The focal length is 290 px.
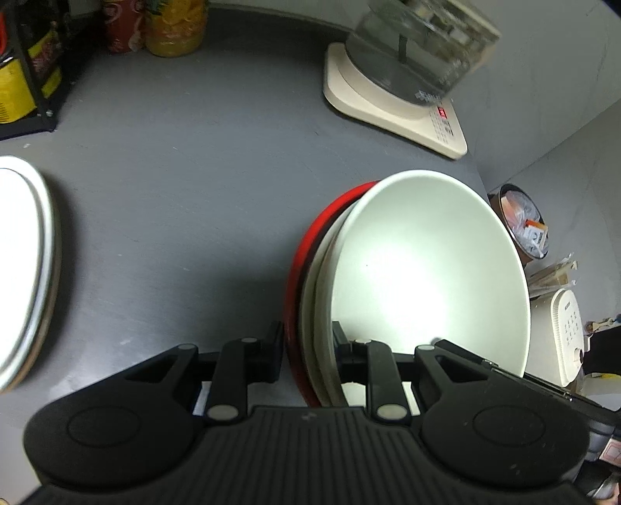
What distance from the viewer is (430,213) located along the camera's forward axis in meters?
0.167

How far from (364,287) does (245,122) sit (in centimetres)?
21.0

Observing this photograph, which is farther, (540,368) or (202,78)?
(540,368)

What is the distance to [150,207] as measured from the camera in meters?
0.216

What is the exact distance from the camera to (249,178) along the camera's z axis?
0.836 ft

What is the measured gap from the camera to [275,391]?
206 millimetres

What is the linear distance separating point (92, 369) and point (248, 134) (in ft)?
0.843

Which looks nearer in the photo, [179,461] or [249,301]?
[179,461]

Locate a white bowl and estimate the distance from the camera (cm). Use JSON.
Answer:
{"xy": [427, 268], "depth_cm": 19.3}

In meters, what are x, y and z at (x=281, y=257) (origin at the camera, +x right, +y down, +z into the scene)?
(-0.022, -0.003, 0.241)

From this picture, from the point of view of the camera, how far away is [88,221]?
19.3 centimetres

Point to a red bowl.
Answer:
(310,248)

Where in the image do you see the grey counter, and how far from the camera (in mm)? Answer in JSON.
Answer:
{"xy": [186, 202], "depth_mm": 228}

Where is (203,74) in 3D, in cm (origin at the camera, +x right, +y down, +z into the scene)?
(-12.5, -22.3, 27.9)

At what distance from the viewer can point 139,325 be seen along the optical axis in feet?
0.613

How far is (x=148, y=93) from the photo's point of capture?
0.248 meters

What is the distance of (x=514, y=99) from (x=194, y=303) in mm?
736

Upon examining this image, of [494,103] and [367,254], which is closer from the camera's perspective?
[367,254]

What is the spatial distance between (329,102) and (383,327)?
26.0 centimetres

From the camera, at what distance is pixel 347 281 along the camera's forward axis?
179mm
